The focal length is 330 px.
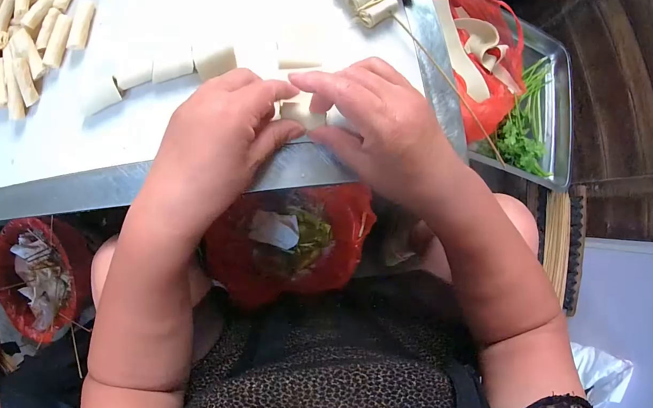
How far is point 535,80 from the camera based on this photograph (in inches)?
22.22

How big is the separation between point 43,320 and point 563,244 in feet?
3.785

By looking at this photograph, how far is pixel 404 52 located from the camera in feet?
0.960

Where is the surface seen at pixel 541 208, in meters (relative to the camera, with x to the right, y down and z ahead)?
(0.484, 0.013, 0.624)

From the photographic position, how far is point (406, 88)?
0.744 ft

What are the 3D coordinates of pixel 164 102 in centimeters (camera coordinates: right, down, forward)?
(-14.5, -9.2, 26.0)

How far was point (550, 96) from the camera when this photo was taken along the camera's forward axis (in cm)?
57.9

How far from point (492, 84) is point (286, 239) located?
46.4cm

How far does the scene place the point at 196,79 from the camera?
261 millimetres

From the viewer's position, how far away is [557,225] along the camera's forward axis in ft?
2.021

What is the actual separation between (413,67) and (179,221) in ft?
0.821

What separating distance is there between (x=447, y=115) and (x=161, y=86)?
26.9cm

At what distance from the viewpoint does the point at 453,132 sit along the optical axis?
0.297 meters

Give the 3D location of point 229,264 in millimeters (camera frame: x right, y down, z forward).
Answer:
(-165, 105, 541)

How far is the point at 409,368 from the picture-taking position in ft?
0.839

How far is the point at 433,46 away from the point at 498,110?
0.309 metres

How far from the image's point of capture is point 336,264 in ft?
1.901
